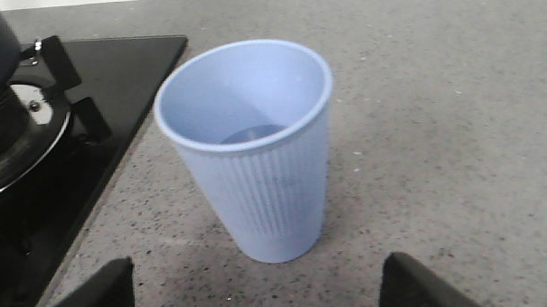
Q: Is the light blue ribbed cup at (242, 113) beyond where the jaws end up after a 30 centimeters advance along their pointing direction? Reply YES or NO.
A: NO
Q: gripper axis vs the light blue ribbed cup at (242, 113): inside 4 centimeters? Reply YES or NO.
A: YES
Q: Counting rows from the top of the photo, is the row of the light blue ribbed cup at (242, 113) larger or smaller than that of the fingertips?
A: smaller
